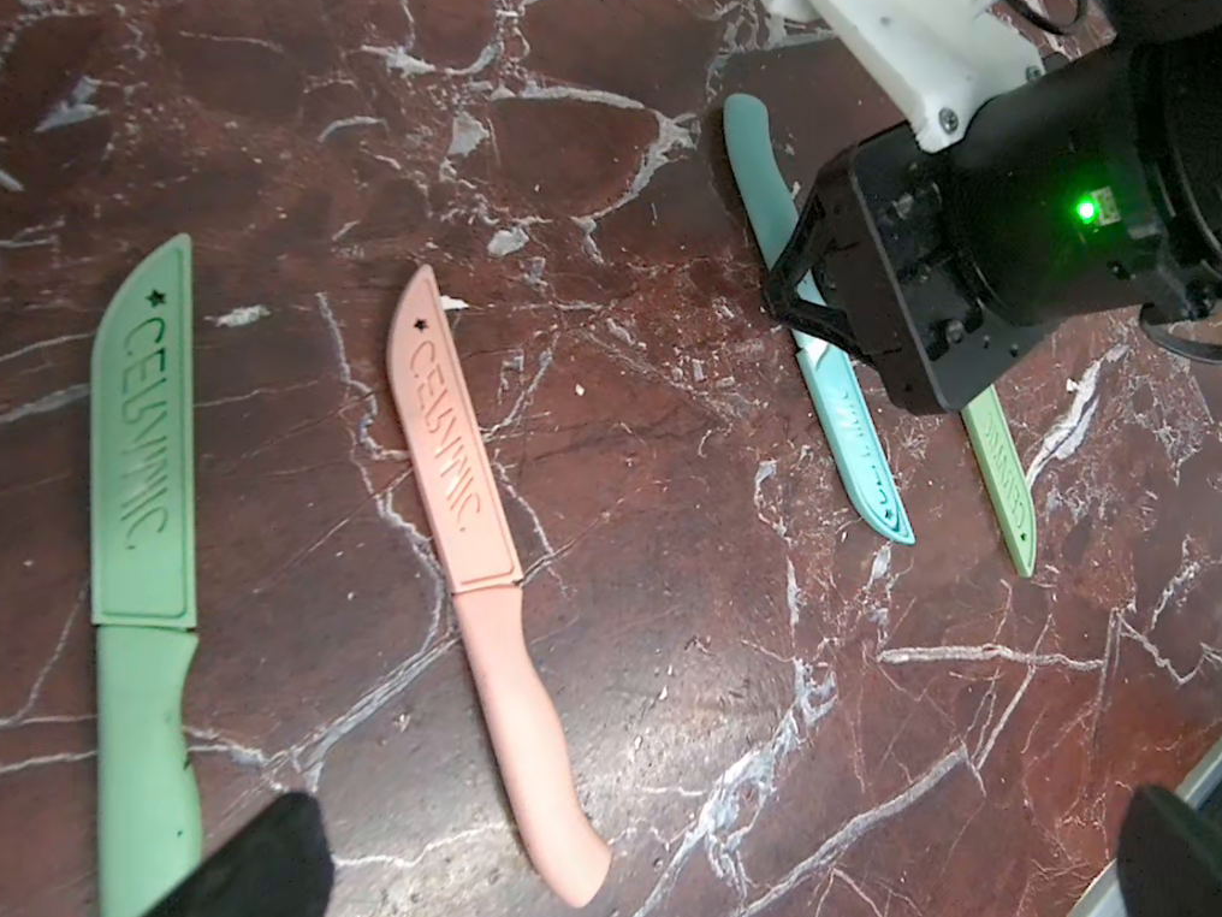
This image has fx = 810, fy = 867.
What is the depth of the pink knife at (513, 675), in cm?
21.0
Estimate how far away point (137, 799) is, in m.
0.175
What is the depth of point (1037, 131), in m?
0.182
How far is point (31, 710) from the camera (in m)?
0.174
